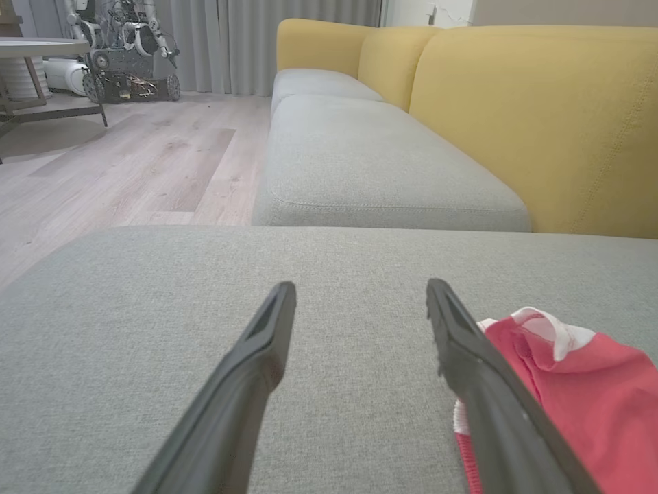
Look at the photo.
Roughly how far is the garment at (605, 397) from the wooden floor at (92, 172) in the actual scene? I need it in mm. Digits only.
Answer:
1822
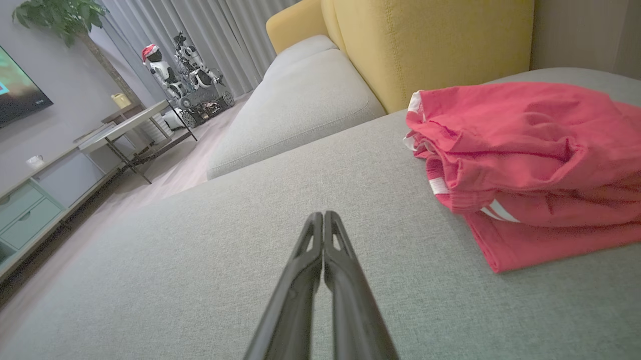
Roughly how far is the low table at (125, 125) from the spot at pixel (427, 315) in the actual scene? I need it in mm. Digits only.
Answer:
2384
